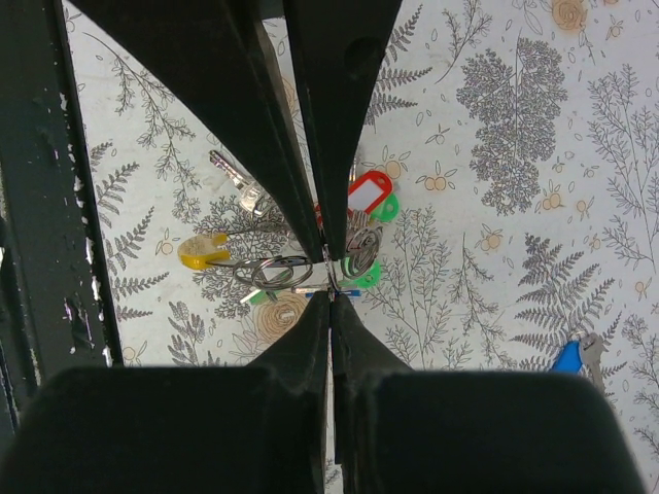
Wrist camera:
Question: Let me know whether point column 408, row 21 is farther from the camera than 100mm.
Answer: yes

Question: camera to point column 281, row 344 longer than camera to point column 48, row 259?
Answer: no

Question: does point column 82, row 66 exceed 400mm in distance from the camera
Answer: no

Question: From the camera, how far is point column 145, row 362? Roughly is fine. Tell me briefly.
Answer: Somewhere near 263mm.

